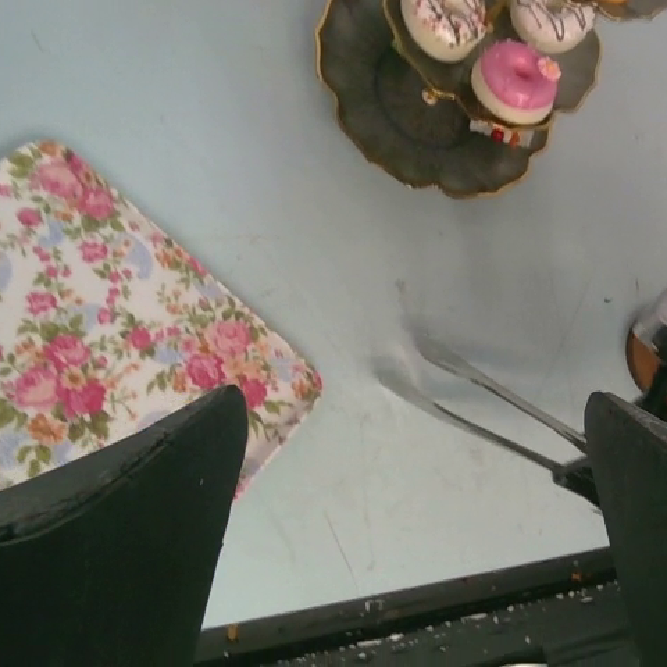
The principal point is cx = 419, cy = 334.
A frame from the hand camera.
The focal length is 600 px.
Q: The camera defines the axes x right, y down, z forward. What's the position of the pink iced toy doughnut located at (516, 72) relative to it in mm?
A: [75, -202, 458]
